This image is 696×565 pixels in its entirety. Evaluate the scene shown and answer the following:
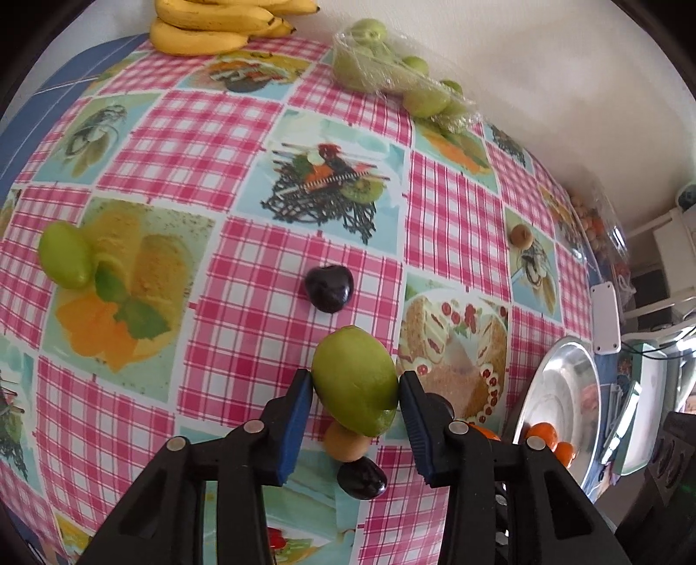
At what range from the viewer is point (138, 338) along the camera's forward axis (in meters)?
0.115

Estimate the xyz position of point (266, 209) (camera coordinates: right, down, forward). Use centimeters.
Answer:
(-5.6, -6.3, 15.9)

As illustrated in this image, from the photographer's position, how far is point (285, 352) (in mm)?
146

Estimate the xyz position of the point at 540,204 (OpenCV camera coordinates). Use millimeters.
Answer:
(272, -147, 297)

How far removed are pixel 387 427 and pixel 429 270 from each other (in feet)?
0.396

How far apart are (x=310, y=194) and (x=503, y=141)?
350 millimetres

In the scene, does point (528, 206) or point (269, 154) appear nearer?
point (269, 154)

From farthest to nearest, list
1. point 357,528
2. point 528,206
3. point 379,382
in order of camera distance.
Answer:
point 528,206 → point 357,528 → point 379,382

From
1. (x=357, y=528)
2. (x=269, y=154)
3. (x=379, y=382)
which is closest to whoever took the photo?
(x=379, y=382)

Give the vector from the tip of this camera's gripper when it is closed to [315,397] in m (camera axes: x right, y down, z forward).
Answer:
(-0.021, 0.017, 0.015)

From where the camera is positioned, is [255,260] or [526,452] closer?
[526,452]

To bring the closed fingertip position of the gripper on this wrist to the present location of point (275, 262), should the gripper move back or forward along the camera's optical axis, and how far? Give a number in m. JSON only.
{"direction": "forward", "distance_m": 0.024}

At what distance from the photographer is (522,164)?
318mm

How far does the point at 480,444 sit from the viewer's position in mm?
66

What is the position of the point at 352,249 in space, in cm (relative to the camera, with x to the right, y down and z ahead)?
(0.0, -3.7, 17.3)

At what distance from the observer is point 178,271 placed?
13.2 centimetres

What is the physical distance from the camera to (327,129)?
0.623 feet

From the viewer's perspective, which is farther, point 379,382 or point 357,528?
point 357,528

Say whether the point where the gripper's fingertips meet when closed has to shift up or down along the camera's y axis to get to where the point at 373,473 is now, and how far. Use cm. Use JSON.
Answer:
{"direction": "down", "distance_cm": 5.7}

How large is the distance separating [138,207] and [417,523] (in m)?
0.298

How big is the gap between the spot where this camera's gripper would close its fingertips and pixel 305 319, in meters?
0.045

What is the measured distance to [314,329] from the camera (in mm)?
155

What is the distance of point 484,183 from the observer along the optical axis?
249 millimetres

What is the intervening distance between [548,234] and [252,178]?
0.360 meters

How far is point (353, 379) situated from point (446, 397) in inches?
4.07

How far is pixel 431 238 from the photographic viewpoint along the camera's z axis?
0.665ft

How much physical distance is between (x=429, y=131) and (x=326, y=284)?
8.96 inches
